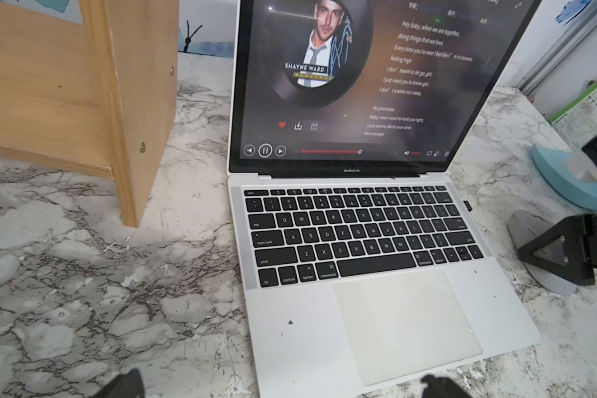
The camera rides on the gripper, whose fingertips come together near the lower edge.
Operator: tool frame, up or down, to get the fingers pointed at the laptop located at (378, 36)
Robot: Up
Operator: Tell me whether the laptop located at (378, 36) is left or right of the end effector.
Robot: Right
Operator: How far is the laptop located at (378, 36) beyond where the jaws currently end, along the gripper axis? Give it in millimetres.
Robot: 248 mm
